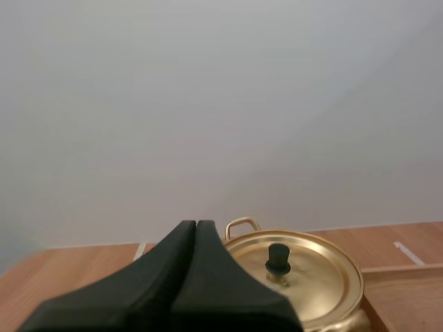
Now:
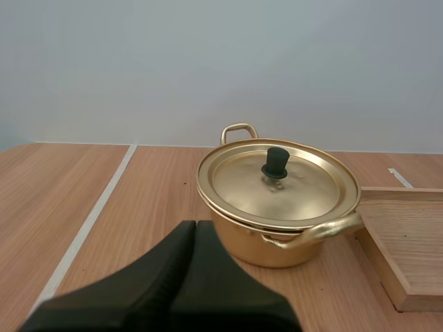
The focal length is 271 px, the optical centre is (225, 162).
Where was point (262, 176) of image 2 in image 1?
[267, 273]
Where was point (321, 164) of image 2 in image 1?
[323, 252]
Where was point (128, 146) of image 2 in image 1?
[137, 245]
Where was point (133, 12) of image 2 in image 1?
[141, 129]
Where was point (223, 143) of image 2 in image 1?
[228, 239]
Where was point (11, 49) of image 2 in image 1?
[36, 169]
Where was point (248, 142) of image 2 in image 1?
[252, 235]
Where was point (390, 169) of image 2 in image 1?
[395, 243]
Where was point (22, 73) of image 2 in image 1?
[43, 187]
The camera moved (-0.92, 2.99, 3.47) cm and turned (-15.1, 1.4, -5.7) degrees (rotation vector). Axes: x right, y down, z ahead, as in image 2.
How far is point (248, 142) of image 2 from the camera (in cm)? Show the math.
Match in image 1: (252, 235)
Lens distortion: small
Without the rotation = (252, 235) rotated by (15.1, -1.4, 5.7) degrees = (241, 164)
Shift in y = 164 - 142 = 22 px
Pixels from centre = 164 - 162 = 2 px
Depth = (focal length * move down - pixels from centre * move ahead) / shift = (271 * 2.99 - 2 * 3.47) / 22 = (810.29 - 6.94) / 22 = 803.35 / 22 = 36.5 cm
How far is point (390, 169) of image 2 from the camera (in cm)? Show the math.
Match in image 1: (395, 243)
Lens distortion: small
Without the rotation = (395, 243) rotated by (15.1, -1.4, 5.7) degrees = (373, 184)
Shift in x = 373 - 390 = -17 px
Pixels from centre = 373 - 225 = 148 px
Depth = (focal length * move right - pixels from centre * move ahead) / shift = (271 * (-0.92) - 148 * 3.47) / (-17) = (-249.32 - 513.56) / (-17) = -762.88 / (-17) = 44.9 cm
